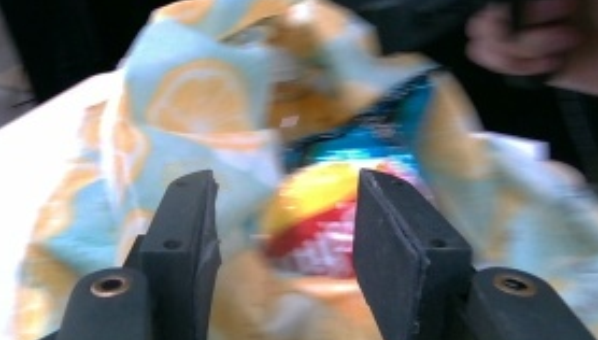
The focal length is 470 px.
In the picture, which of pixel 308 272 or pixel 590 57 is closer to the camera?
pixel 308 272

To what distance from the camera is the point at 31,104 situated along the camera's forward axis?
6.280 ft

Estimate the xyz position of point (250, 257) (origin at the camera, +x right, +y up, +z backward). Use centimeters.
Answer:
(-1.4, -2.4, -12.9)

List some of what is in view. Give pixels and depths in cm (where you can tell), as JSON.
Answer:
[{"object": "packet", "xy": [323, 216], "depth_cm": 14.9}, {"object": "bag", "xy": [183, 104]}]

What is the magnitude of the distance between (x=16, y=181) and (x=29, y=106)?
1.78m

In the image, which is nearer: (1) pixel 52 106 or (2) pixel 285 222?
(2) pixel 285 222

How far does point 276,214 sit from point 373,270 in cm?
5.9

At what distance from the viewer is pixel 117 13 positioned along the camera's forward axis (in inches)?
58.10

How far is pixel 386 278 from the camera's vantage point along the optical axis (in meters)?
0.09

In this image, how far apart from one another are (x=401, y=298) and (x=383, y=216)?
0.01m

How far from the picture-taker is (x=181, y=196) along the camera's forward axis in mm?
89

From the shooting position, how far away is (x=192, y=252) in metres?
0.07

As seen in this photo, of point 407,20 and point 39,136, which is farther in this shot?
point 39,136

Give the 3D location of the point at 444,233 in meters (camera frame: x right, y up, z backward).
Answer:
(0.024, -0.011, -0.081)

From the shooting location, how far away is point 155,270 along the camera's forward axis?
0.231 ft

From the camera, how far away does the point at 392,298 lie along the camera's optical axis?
0.09m

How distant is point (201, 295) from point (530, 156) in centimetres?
44.9

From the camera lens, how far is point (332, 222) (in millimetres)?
146
